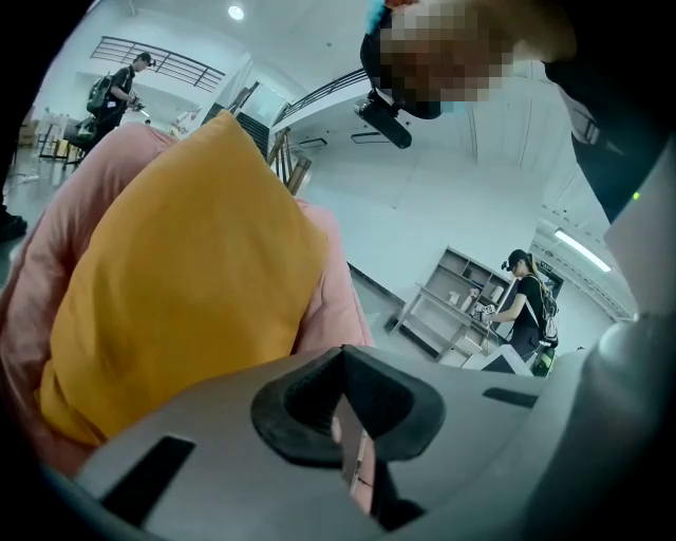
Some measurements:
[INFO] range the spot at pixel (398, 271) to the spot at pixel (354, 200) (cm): 170.2
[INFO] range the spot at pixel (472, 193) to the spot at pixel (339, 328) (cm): 256.3
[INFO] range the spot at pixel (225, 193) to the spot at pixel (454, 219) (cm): 248.2
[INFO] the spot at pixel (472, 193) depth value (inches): 66.6
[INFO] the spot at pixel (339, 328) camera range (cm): 33.7
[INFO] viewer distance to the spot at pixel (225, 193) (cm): 15.4
